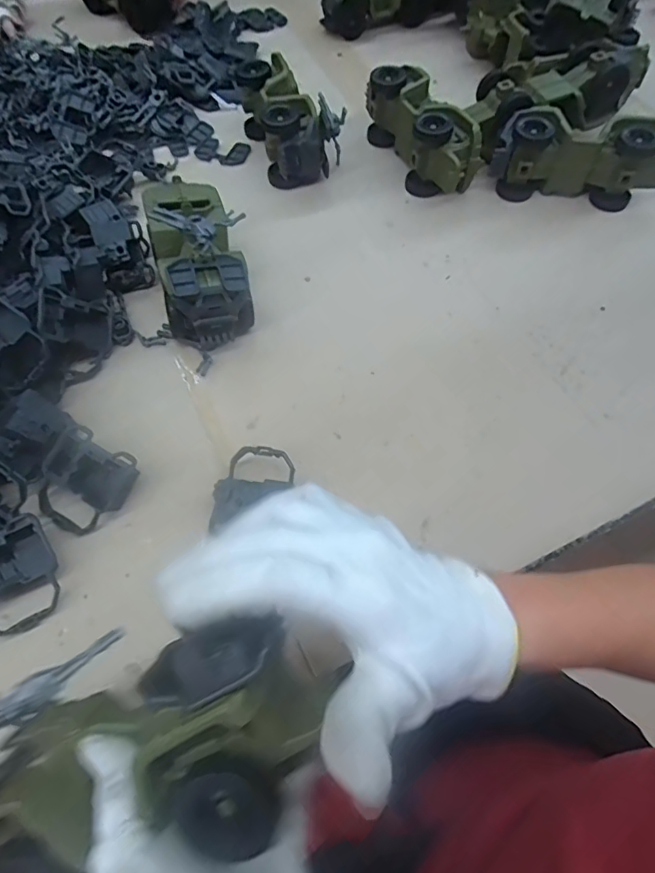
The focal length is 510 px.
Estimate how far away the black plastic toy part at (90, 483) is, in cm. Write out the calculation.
Edge pixels: (123, 451), (72, 534)
Actual size ≈ 7.9 cm
Size in pixels = √((123 - 72)² + (534 - 451)²) = 97 px
Distance from the camera = focal length × actual size / size in pixels = 510 × 7.9 / 97 = 41.5 cm
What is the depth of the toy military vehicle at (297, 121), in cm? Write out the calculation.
Edge pixels: (278, 52), (278, 189)
Actual size ≈ 17.3 cm
Size in pixels = 189 - 52 = 137 px
Distance from the camera = focal length × actual size / size in pixels = 510 × 17.3 / 137 = 64.4 cm
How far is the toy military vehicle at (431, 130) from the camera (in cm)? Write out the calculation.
Edge pixels: (369, 75), (472, 180)
Actual size ≈ 18.2 cm
Size in pixels = √((472 - 369)² + (180 - 75)²) = 147 px
Distance from the camera = focal length × actual size / size in pixels = 510 × 18.2 / 147 = 63.1 cm
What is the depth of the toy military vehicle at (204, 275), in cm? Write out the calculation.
Edge pixels: (178, 179), (210, 350)
Actual size ≈ 17.1 cm
Size in pixels = √((210 - 178)² + (350 - 179)²) = 174 px
Distance from the camera = focal length × actual size / size in pixels = 510 × 17.1 / 174 = 50.1 cm
